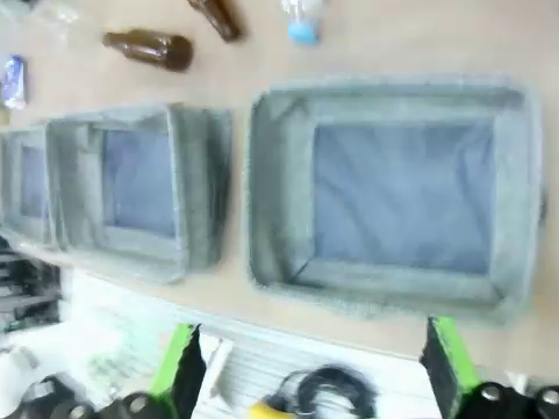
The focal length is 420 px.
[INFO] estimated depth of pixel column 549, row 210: 35.8 centimeters
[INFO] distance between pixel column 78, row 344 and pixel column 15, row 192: 38.0 centimeters
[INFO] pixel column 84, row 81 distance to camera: 72.5 centimeters
